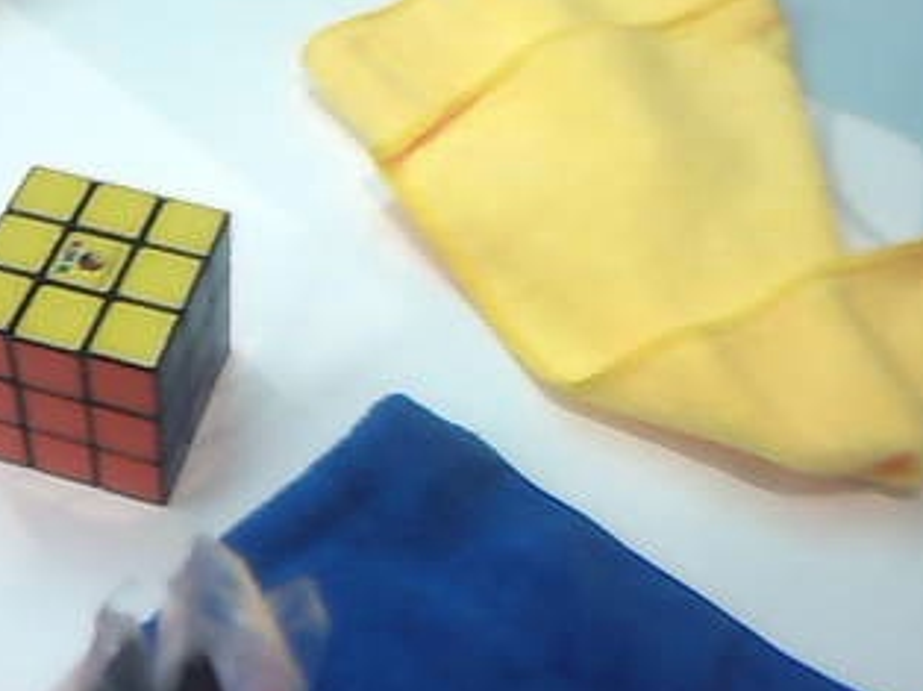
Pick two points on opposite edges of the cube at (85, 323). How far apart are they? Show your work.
Real span ≈ 7.8 cm
Edges: (44, 472), (124, 186)
Span in pixels = √((124 − 44)² + (472 − 186)²) = 297 px
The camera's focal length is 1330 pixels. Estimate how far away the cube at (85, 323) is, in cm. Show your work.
Depth = focal length × real span / span in pixels = 1330 × 7.8 / 297 = 34.9 cm
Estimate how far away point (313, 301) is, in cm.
40.1
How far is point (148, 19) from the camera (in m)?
0.497
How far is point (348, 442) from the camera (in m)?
0.329
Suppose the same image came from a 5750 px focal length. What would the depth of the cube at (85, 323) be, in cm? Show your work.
Depth = focal length × real span / span in pixels = 5750 × 7.8 / 297 = 151.0 cm
